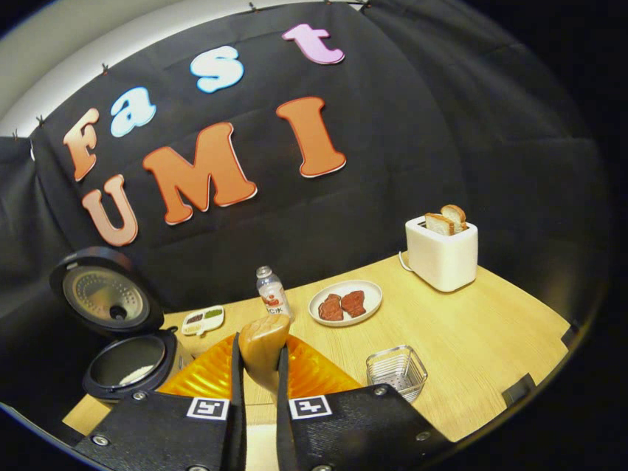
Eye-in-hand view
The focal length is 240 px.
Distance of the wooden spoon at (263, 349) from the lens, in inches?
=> 4.4 inches
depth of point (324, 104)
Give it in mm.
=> 694 millimetres
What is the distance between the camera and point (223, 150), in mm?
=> 689 millimetres
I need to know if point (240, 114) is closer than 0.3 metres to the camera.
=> nope
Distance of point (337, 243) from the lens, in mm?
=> 848 millimetres
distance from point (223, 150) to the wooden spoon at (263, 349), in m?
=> 0.744 metres
